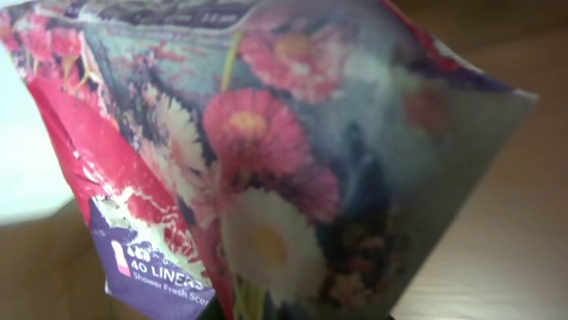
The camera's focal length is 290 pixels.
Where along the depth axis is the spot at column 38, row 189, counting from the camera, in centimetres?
Approximately 53.8 centimetres.
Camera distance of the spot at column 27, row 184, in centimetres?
Approximately 49.4 centimetres.
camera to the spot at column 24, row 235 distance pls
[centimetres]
Approximately 76.7 centimetres.
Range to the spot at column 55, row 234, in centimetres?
Approximately 78.0 centimetres.
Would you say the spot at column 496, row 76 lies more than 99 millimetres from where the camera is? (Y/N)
Y.
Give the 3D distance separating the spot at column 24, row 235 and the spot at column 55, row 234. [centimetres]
Approximately 7.4 centimetres.
